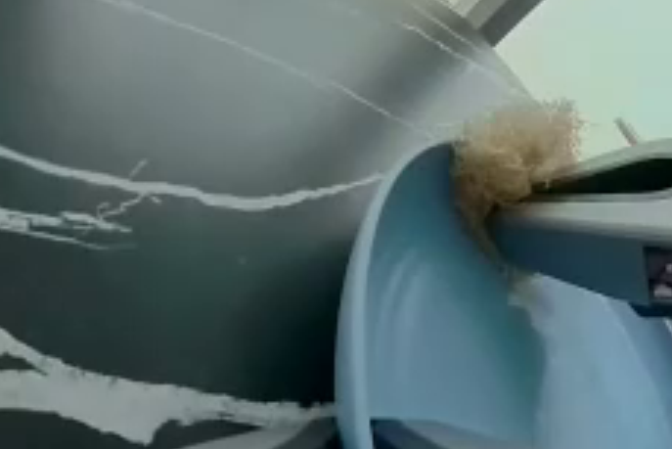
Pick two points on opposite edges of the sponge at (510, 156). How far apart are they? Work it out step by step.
True size ≈ 3.8 cm
Edge pixels: (479, 122), (536, 185)
Size in pixels = √((536 − 479)² + (185 − 122)²) = 85 px
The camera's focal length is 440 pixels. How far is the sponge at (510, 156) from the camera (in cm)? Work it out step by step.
Depth = focal length × true size / size in pixels = 440 × 3.8 / 85 = 19.7 cm
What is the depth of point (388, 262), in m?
0.149
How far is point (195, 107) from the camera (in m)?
0.151
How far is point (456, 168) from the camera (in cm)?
19.0
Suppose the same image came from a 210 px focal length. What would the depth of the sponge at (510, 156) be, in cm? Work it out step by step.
Depth = focal length × true size / size in pixels = 210 × 3.8 / 85 = 9.4 cm
